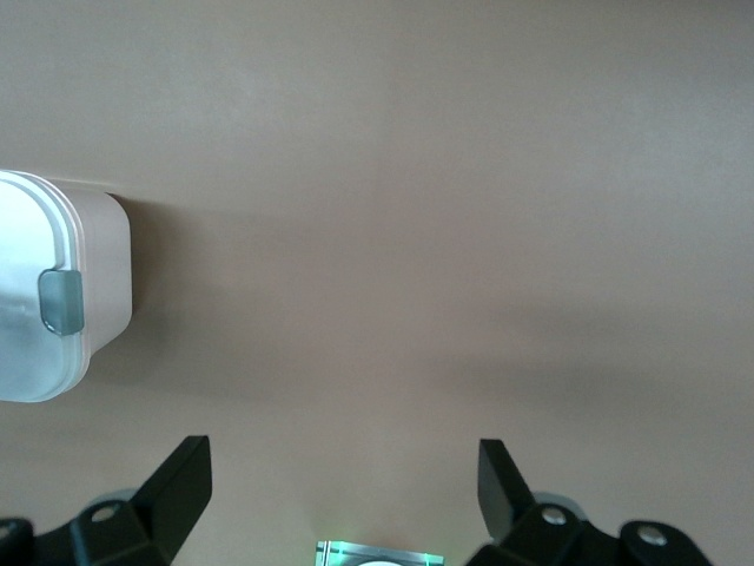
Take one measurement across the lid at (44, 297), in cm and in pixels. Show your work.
Real span ~ 22.5 cm
Edge pixels: (44, 181), (44, 399)
Span in pixels = 399 - 181 = 218 px
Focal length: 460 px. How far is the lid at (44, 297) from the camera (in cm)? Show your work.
Depth = focal length * real span / span in pixels = 460 * 22.5 / 218 = 47.5 cm
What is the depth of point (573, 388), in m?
0.614
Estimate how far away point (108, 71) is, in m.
0.547
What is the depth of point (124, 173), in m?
0.574
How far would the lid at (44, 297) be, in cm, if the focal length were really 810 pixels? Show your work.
Depth = focal length * real span / span in pixels = 810 * 22.5 / 218 = 83.6 cm
